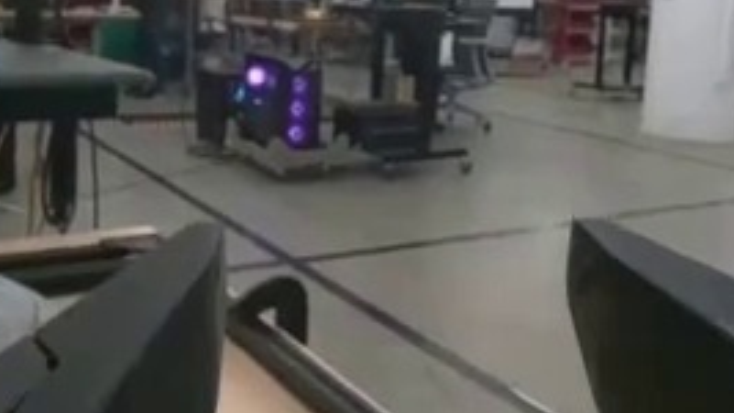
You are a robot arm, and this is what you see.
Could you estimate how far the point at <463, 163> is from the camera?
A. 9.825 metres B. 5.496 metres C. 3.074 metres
B

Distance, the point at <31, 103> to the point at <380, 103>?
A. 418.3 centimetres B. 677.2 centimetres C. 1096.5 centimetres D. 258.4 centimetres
A

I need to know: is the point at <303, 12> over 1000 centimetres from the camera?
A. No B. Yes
A

